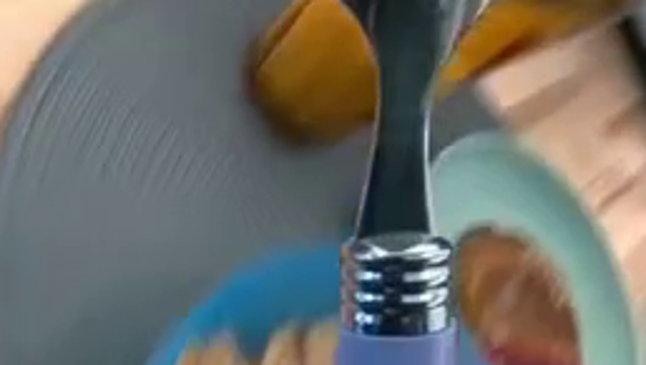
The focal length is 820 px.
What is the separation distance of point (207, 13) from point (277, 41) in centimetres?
4.2

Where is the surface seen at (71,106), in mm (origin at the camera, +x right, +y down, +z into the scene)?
(-99, -29, 326)

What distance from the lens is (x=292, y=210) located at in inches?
15.01

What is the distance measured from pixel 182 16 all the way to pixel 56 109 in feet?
0.280

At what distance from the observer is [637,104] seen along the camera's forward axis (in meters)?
0.678

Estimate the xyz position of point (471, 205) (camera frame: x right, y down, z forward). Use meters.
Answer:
(0.082, 0.013, 0.456)

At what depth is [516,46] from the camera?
31.7 cm

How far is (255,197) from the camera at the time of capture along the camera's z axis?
36.9 centimetres

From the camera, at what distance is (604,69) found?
25.96 inches

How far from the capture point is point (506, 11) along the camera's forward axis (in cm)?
30.0

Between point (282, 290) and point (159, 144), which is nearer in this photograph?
point (282, 290)

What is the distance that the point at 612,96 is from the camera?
2.142ft

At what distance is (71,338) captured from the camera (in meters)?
0.289

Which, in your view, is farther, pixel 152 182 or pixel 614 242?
pixel 614 242

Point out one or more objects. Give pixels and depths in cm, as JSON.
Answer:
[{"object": "spoon", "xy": [393, 303], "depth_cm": 8.4}]

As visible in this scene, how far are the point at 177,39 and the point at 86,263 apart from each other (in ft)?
0.391

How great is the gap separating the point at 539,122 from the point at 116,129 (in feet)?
1.076

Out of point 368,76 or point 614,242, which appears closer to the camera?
point 368,76
